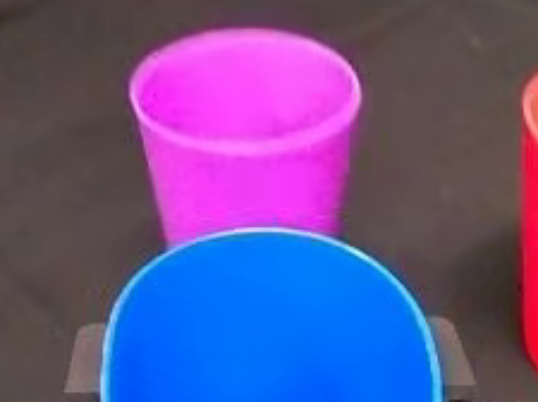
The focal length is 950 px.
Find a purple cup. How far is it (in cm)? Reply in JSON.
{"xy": [247, 113], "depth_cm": 30.0}
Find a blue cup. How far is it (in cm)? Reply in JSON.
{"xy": [269, 372], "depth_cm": 18.7}
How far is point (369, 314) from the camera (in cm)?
17.4
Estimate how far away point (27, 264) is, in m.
0.326
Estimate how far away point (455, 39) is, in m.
0.455
